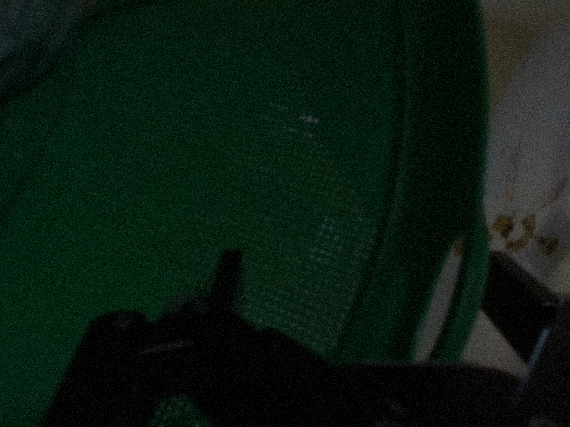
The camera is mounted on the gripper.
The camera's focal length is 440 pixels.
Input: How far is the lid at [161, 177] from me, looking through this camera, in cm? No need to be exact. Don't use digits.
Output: Twenty centimetres.
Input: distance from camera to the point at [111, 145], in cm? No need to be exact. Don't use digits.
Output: Twenty-two centimetres.
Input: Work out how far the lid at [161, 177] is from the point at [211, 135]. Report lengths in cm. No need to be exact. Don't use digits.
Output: Three centimetres.
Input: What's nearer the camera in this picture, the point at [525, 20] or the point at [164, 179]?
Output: The point at [164, 179].
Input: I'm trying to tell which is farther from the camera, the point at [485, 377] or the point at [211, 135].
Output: The point at [211, 135].
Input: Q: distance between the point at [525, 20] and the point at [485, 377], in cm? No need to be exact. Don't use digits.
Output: Three hundred fifty-two centimetres.
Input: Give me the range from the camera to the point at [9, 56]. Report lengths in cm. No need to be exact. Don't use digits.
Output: Twenty centimetres.
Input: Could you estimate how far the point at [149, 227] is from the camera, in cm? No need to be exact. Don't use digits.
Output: Twenty centimetres.
